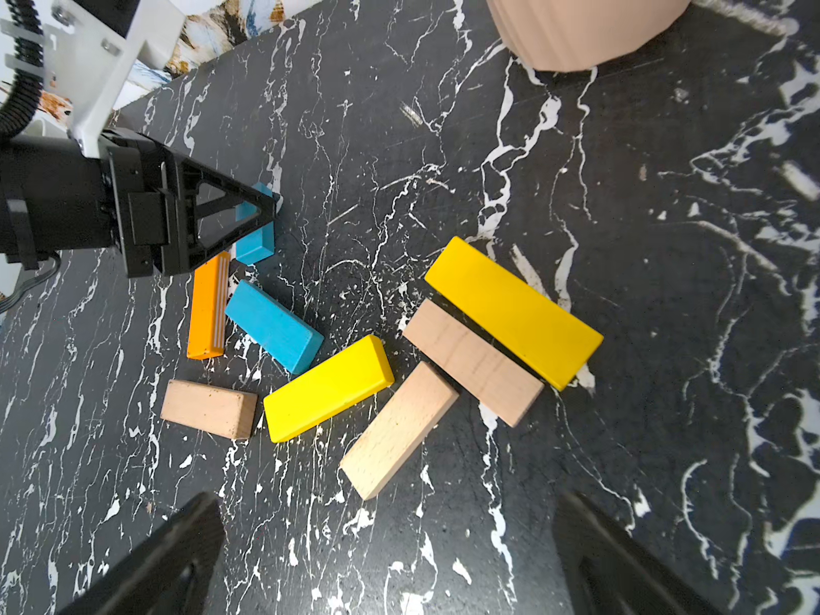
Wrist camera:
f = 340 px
* **fingertip-to-longer teal block at (273, 326) lateral offset:** 8.6 centimeters left
* **jaw tip to the orange block at (208, 307) distance:** 25.1 centimeters
* **gripper advance to level with the longer teal block at (273, 326):** 15.6 centimeters
